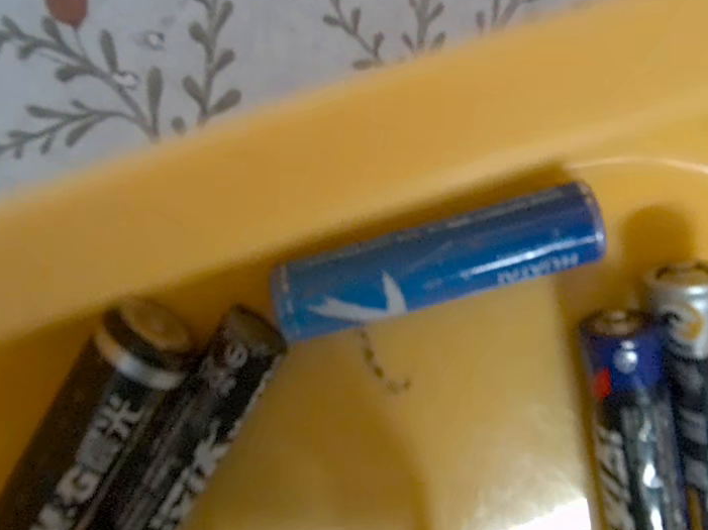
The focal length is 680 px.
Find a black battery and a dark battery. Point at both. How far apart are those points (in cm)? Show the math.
Black battery: pixel (137, 355), depth ≈ 8.7 cm
Dark battery: pixel (642, 507), depth ≈ 8.9 cm
Difference across the image ≈ 6.8 cm
Depth difference = 8.9 − 8.7 = 0.2 cm
Distance = √(difference across the image² + depth difference²) = √(6.8² + 0.2²) = 6.8 cm
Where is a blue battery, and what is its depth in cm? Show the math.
Location: (528, 237)
Edges: (275, 308), (600, 217)
Apparent size = √((600 − 275)² + (308 − 217)²) = 337 px
Physical size ≈ 4.2 cm
Depth = focal length × physical size ÷ apparent size = 680 × 4.2 ÷ 337 = 8.5 cm
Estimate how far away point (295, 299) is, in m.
0.086
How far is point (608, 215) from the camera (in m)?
0.091
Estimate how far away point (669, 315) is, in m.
0.085
